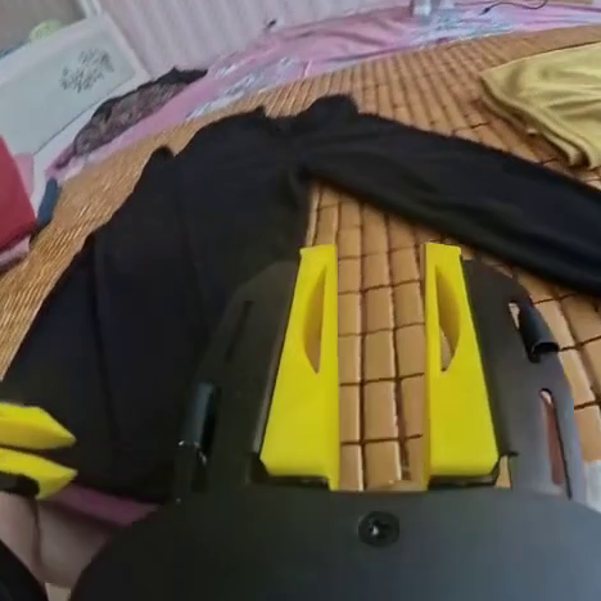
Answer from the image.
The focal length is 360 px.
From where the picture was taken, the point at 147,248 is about 18.8 inches away.
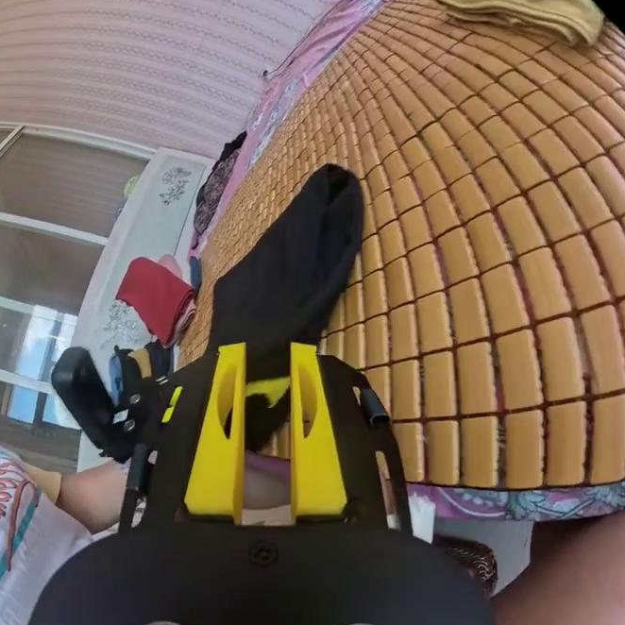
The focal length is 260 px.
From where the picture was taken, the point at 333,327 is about 9.9 inches away.
